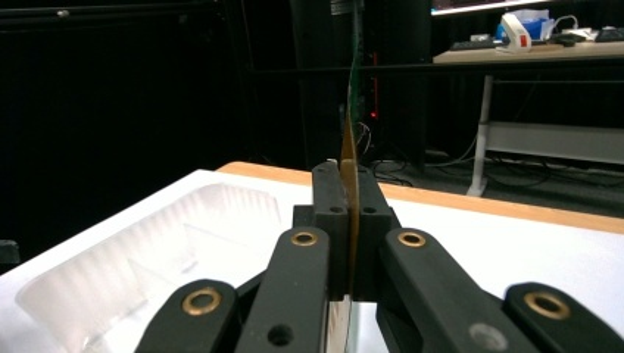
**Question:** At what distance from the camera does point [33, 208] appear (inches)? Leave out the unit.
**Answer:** 42.9

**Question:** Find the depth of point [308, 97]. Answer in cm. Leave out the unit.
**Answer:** 159.8

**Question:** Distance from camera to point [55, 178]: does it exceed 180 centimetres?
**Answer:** No.

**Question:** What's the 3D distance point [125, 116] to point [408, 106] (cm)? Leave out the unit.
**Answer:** 139.4

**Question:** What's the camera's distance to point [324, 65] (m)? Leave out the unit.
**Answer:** 1.635

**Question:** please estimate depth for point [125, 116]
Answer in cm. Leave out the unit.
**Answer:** 128.7

